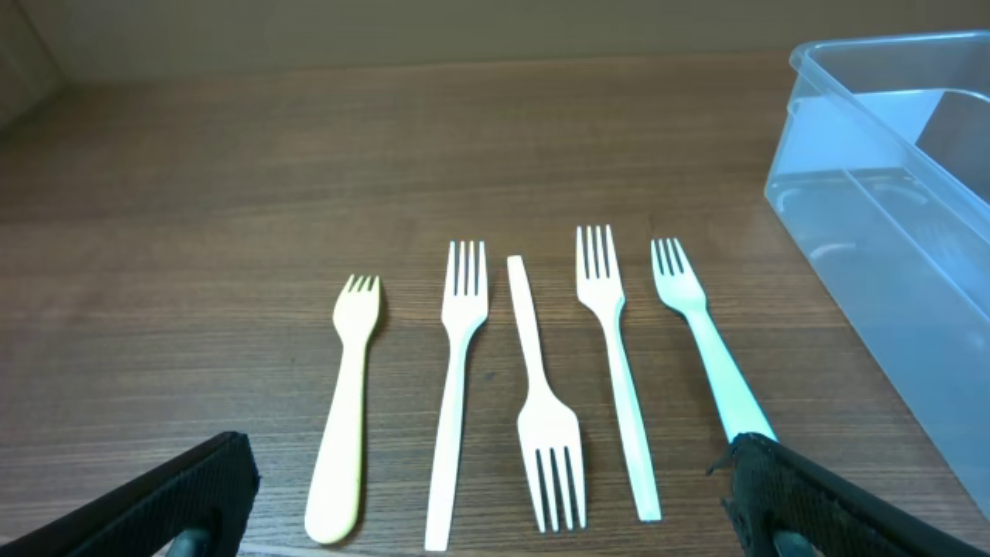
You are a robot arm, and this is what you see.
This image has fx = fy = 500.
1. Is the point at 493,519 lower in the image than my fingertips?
Yes
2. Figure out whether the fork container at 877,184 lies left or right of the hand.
Right
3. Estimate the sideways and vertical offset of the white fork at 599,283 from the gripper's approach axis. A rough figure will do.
6 centimeters right / 6 centimeters down
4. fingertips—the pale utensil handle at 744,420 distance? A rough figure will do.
18 centimeters
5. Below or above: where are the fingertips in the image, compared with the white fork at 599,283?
Below
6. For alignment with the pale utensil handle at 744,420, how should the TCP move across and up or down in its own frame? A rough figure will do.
12 centimeters right / 9 centimeters down
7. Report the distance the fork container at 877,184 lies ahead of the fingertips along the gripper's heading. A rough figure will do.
17 centimeters
